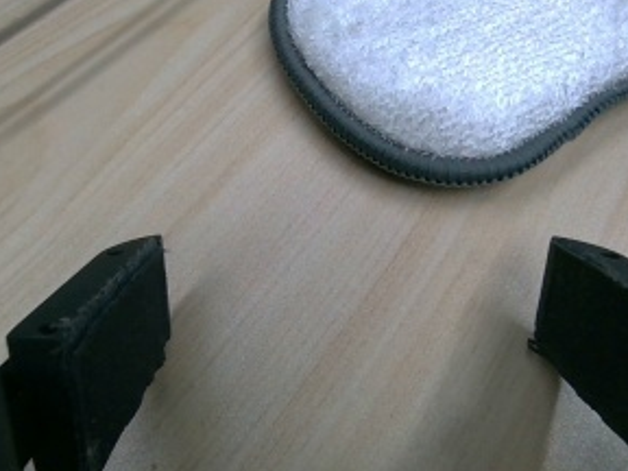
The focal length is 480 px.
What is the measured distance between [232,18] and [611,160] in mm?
121

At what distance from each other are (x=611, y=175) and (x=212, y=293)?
10.8 cm

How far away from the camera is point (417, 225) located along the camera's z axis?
0.12 m

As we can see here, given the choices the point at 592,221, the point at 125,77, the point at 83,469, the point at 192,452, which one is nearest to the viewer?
the point at 83,469

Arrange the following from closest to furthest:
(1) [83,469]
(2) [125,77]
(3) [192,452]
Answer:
(1) [83,469], (3) [192,452], (2) [125,77]

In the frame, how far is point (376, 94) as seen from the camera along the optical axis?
0.12 m

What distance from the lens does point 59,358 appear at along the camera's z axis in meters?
0.06

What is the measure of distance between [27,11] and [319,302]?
0.14m

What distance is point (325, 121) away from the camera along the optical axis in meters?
0.12

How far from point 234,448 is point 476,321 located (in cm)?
5.8

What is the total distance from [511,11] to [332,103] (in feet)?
0.18

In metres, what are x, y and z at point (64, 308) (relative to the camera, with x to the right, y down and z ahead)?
(-0.034, 0.010, 0.064)

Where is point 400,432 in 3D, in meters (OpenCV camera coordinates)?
(0.017, 0.040, 0.096)

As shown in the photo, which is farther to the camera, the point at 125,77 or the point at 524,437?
the point at 125,77

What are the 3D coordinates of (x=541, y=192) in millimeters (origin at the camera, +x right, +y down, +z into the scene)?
(59, -11, 122)

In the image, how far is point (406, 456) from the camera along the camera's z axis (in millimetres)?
93

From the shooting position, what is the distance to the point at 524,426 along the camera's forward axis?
0.10 m

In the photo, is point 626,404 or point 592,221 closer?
point 626,404

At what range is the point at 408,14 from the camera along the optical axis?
0.423 feet

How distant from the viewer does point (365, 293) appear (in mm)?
109

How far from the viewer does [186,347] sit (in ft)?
0.34

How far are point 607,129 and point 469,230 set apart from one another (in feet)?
0.18

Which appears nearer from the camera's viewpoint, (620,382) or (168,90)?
(620,382)
